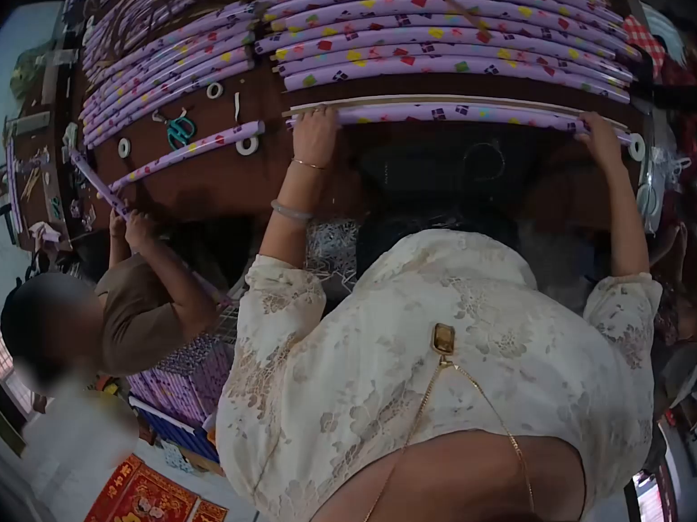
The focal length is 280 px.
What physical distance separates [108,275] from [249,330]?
0.615 meters

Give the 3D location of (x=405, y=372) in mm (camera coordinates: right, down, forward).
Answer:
(39, 76, 176)

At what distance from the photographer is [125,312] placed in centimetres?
48.9

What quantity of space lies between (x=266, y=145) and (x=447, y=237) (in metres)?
0.392

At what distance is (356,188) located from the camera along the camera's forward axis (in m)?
0.512

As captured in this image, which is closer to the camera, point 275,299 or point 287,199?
point 275,299

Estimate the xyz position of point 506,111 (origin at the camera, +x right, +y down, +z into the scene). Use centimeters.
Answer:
(26.7, -25.7, 36.4)

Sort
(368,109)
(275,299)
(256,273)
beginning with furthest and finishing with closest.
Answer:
(368,109), (256,273), (275,299)

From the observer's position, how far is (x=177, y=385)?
1.057 m

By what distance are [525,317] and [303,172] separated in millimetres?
342

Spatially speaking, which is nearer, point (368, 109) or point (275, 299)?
point (275, 299)

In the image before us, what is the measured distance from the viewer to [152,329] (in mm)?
517

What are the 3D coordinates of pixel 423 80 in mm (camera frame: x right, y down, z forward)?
(125, -307, 383)

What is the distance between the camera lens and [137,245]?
538 mm

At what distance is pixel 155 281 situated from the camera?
56.2cm

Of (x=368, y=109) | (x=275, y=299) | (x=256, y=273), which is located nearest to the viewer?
(x=275, y=299)

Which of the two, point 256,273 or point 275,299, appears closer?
point 275,299

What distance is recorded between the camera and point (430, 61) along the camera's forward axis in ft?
1.176

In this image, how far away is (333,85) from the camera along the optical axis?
41.9cm

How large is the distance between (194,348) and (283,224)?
1.195m

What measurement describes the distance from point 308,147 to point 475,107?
286 millimetres

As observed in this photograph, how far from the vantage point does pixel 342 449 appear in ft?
0.463

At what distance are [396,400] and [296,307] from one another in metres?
0.152
